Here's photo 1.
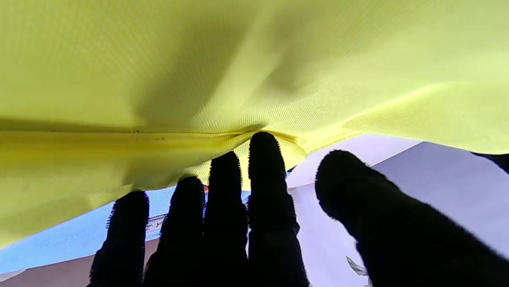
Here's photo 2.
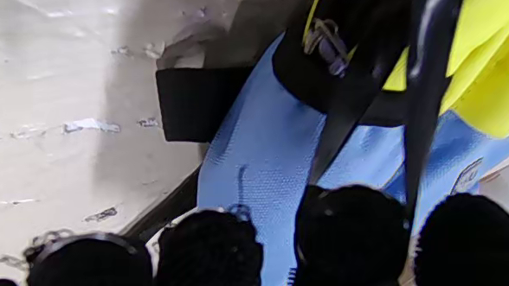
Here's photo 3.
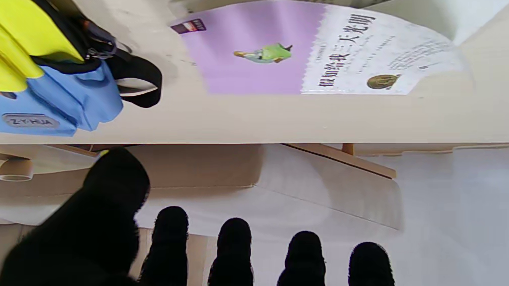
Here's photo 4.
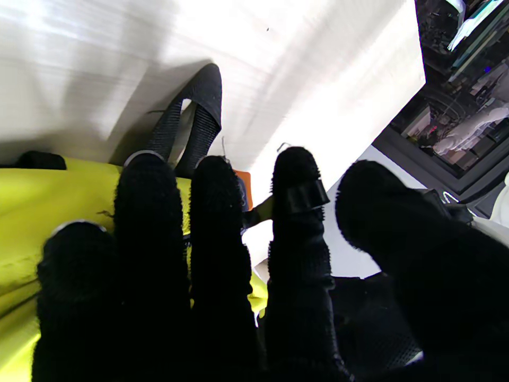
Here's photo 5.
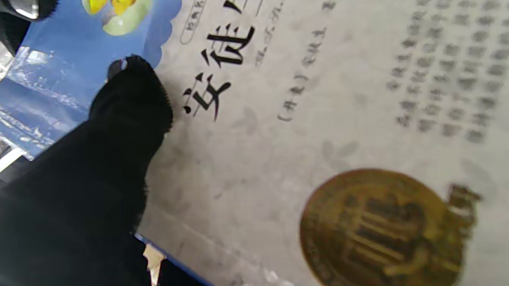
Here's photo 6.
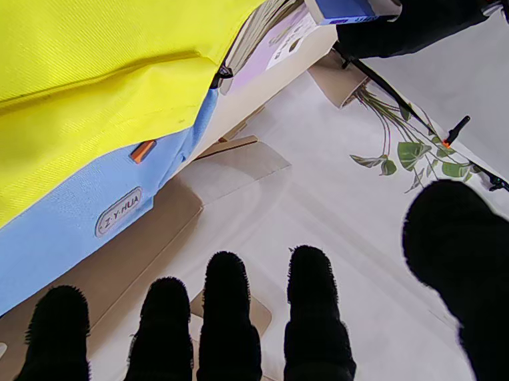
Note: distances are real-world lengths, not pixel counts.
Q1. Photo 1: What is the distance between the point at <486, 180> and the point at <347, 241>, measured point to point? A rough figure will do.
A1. 46 cm

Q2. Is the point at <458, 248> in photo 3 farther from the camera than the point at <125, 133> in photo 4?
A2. yes

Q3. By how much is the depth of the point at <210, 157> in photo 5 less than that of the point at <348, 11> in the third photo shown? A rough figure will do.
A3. 12 cm

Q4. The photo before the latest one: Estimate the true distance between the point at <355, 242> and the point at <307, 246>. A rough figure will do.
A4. 1 cm

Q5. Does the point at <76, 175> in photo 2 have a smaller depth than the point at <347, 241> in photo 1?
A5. yes

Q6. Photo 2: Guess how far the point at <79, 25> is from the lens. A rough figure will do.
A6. 15 cm

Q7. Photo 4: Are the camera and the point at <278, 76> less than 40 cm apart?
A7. yes

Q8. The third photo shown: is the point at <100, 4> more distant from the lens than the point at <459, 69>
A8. no

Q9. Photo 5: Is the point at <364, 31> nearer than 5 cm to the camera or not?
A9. no

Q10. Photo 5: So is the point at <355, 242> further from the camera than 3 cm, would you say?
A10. yes

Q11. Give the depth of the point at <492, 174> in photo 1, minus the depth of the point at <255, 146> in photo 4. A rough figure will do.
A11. 55 cm

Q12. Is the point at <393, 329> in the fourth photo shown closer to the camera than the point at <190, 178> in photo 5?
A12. no

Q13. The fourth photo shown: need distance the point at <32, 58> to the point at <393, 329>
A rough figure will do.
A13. 24 cm

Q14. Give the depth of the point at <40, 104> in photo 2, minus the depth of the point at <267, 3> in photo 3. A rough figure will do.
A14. -5 cm

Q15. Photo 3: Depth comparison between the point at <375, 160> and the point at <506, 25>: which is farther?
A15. the point at <375, 160>

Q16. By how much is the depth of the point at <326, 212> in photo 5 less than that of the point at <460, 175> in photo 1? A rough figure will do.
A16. 78 cm

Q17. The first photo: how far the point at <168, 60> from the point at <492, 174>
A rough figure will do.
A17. 105 cm

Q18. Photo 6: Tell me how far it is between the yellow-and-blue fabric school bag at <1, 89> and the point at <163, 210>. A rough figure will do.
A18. 51 cm

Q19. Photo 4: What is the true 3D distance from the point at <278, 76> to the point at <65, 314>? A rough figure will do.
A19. 19 cm

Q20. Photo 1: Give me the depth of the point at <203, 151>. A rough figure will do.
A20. 10 cm

